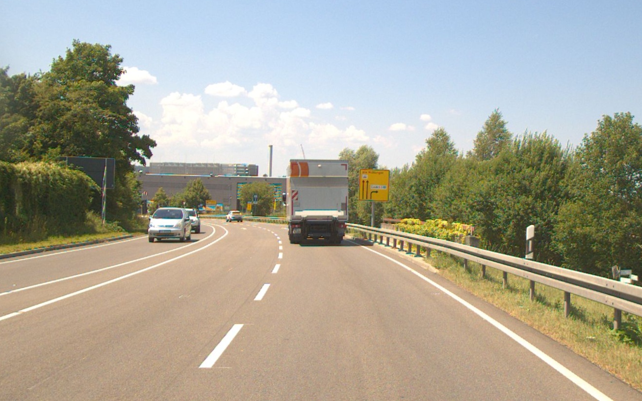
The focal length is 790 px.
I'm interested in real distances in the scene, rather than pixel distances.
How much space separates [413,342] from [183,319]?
356 cm

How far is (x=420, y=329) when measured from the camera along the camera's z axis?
10.1 metres

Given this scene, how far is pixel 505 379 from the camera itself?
7016 mm

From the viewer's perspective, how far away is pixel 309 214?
33.8 metres

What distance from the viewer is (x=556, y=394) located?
21.6ft

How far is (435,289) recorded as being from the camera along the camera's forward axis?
15190 millimetres

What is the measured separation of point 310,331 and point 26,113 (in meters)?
47.9

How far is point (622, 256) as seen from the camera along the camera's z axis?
3805 cm

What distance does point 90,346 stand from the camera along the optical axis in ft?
29.4

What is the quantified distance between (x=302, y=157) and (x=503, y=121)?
101 ft

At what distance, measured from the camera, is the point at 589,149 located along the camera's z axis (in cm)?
3747

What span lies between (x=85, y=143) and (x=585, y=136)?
103 ft

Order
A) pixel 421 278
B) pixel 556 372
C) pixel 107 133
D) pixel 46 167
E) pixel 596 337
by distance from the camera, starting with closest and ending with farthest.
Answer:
pixel 556 372 < pixel 596 337 < pixel 421 278 < pixel 46 167 < pixel 107 133

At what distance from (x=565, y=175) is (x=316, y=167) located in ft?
60.6

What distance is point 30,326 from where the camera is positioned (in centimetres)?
1048

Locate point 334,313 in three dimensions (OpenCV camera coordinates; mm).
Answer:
(206, 1581, 11671)

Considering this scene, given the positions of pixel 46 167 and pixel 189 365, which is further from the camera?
pixel 46 167

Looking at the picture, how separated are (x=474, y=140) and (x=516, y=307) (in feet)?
164

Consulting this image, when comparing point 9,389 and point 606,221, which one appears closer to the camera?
point 9,389

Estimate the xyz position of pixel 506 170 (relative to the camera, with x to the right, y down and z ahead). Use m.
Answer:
(11.22, -1.71, 47.24)

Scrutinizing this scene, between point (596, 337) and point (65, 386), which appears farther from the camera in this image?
point (596, 337)

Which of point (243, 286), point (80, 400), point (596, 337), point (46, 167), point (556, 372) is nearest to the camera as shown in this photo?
point (80, 400)

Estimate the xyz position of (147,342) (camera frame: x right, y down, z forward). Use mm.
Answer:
(-1963, 1546, 9134)
